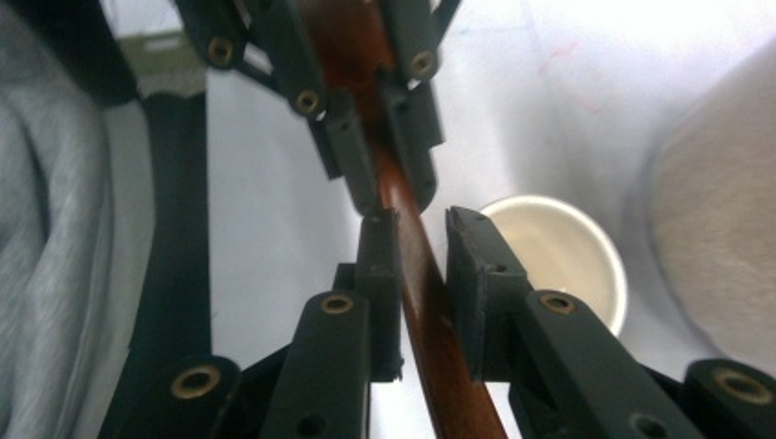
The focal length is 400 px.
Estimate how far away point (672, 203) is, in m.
0.188
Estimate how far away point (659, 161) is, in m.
0.215
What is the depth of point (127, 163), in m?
0.285
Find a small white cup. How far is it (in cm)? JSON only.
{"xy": [560, 246], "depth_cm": 15.4}
